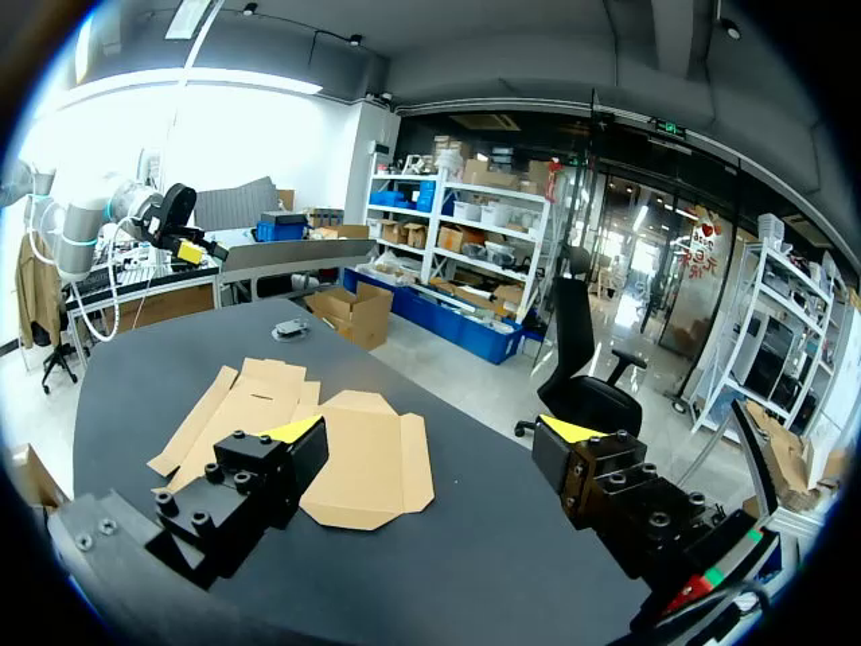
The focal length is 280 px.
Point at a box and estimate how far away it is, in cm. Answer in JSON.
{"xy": [357, 315], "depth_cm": 192.3}
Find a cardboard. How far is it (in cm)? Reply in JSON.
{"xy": [374, 478], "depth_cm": 33.4}
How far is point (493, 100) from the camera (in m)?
2.545
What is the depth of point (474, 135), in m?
3.811
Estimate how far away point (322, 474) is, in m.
0.317
